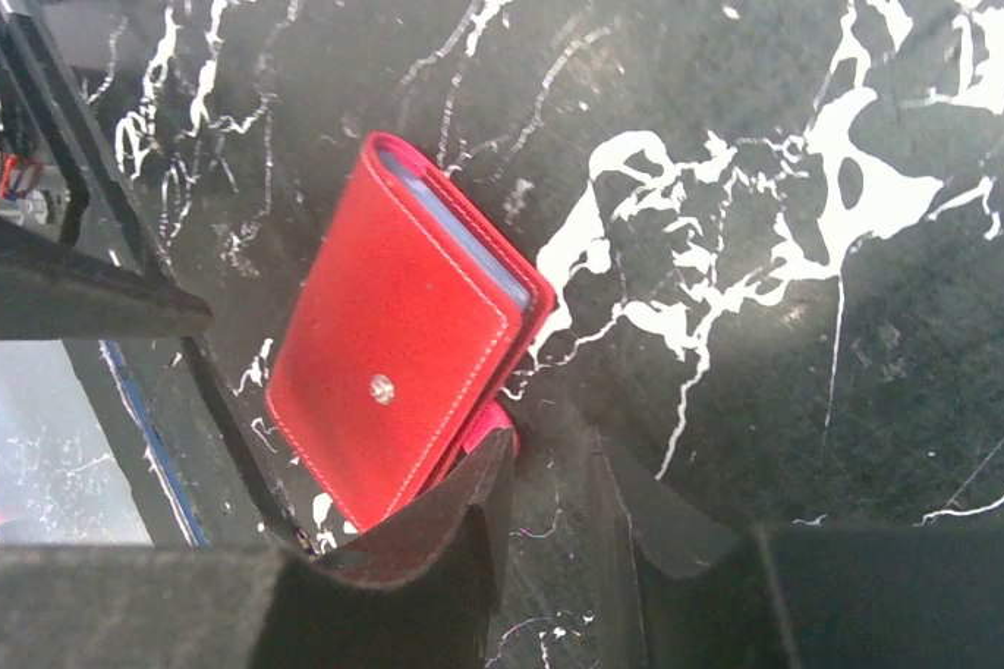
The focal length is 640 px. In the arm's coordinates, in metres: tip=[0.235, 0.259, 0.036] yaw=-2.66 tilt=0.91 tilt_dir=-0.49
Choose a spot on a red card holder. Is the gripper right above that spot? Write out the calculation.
Red card holder: at (411, 333)
Where the gripper would land: (598, 419)
Offset right in the picture ≈ -0.045 m
Offset up in the picture ≈ 0.022 m
Picture right, in the arm's axes = (cos(yaw), sin(yaw)) = (cos(-2.66), sin(-2.66)) = (-0.886, -0.463)
Picture up, in the arm's axes = (-sin(yaw), cos(yaw)) = (0.463, -0.886)
Move = offset right * picture right + offset up * picture up = -0.045 * (-0.886, -0.463) + 0.022 * (0.463, -0.886) = (0.050, 0.001) m
Target = tip + move = (0.235, 0.259) + (0.050, 0.001) = (0.285, 0.260) m
Distance to move = sqrt(0.050^2 + 0.001^2) = 0.050 m
Lined up (within 0.02 m)? 0.050 >= 0.02, so no
